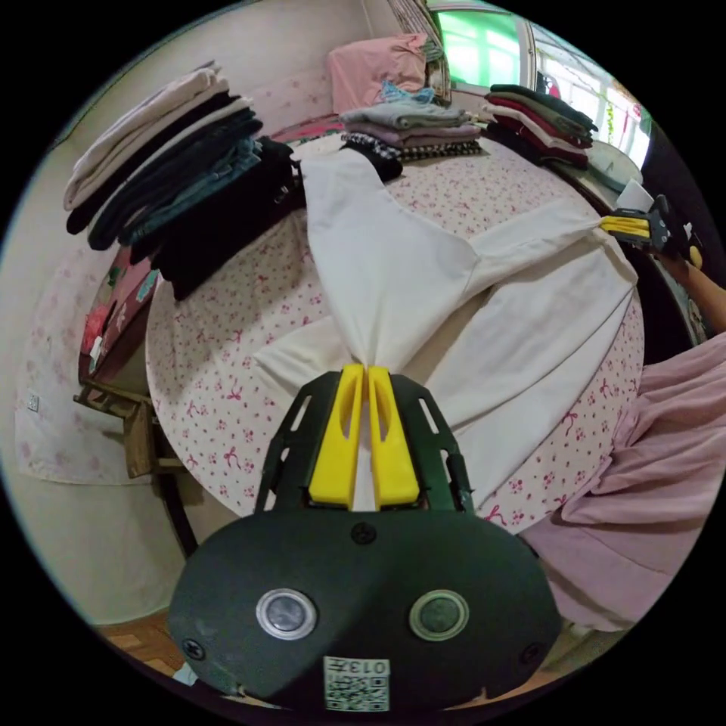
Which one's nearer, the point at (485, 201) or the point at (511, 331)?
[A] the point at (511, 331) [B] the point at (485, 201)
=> A
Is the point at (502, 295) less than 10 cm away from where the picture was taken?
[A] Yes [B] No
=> B
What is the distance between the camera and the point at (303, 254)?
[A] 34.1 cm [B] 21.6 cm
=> A
